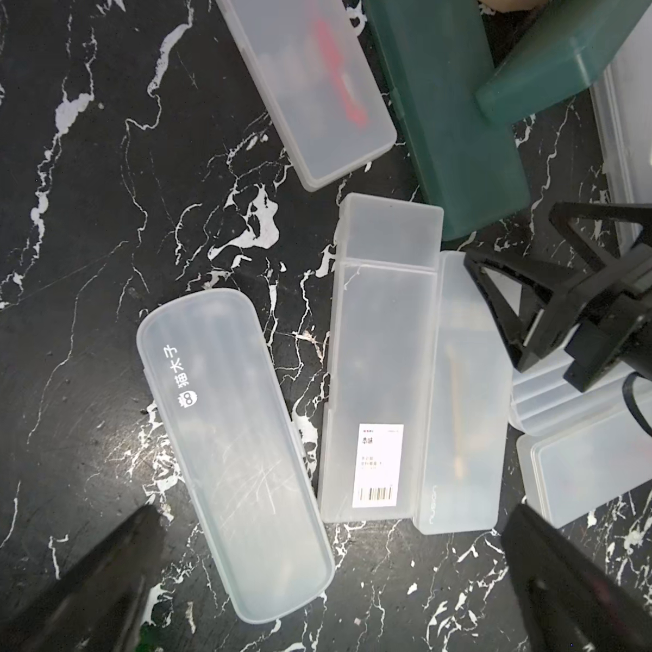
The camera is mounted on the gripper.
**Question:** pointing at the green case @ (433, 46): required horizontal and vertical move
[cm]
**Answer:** Right by 6.5 centimeters, then up by 12.9 centimeters.

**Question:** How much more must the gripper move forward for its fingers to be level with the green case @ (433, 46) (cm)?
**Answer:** 23.1 centimeters.

